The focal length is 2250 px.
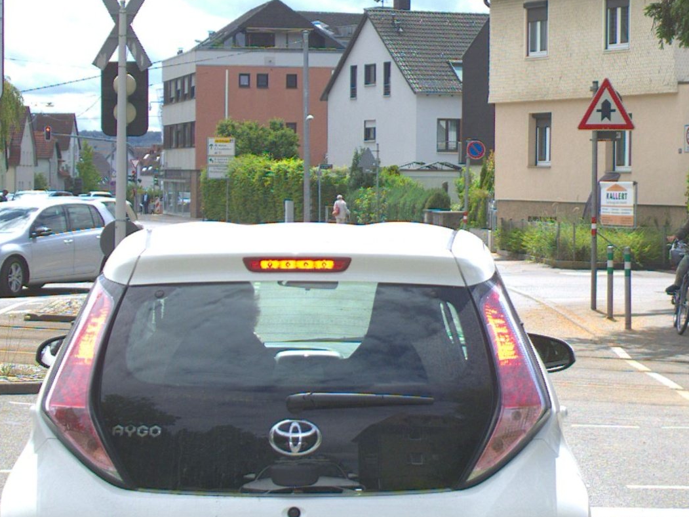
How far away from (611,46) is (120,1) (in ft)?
84.4

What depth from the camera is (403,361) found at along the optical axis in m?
5.96

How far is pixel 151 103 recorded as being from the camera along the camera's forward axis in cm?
3091

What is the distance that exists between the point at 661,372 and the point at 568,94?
112 ft

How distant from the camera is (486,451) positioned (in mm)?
5887

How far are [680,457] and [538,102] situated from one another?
43.7 m

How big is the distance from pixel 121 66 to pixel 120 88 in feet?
1.05

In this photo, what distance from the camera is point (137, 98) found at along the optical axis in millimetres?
30734

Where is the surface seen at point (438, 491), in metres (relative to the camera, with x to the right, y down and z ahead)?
(0.25, 0.60, 5.86)

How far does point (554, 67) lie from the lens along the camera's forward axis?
187 feet

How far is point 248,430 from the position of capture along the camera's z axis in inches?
233

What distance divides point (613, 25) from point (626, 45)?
0.78 meters

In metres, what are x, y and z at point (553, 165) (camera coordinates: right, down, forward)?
(5.37, -2.38, 57.61)

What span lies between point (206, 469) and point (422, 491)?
57cm

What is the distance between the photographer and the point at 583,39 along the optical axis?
55743 mm

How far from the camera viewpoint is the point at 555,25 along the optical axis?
187 feet

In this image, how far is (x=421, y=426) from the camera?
5.88 meters

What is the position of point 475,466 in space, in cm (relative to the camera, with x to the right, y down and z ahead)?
(34, 54, 586)
